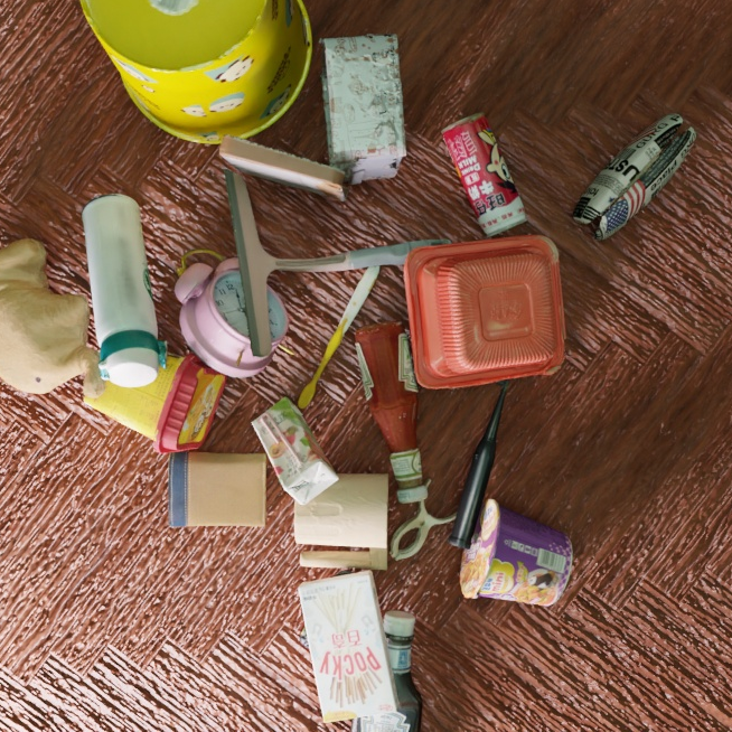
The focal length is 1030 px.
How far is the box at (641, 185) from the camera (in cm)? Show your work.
Opposite edges: (578, 222), (682, 118)
True size across the view ≈ 16.6 cm
Size in the image = √((682 − 578)² + (222 − 118)²) = 147 px
Depth = focal length × true size ÷ size in the image = 1030 × 16.6 ÷ 147 = 116.3 cm
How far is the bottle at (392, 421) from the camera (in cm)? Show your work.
Opposite edges: (380, 323), (409, 503)
True size across the view ≈ 20.8 cm
Size in the image = √((409 − 380)² + (503 − 323)²) = 182 px
Depth = focal length × true size ÷ size in the image = 1030 × 20.8 ÷ 182 = 117.7 cm
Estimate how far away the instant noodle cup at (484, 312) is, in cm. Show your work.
Opposite edges: (407, 312), (563, 312)
True size across the view ≈ 17.4 cm
Size in the image = 563 − 407 = 156 px
Depth = focal length × true size ÷ size in the image = 1030 × 17.4 ÷ 156 = 114.9 cm
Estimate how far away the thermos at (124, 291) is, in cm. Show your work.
Opposite edges: (109, 194), (136, 388)
True size across the view ≈ 21.4 cm
Size in the image = √((136 − 109)² + (388 − 194)²) = 196 px
Depth = focal length × true size ÷ size in the image = 1030 × 21.4 ÷ 196 = 112.5 cm
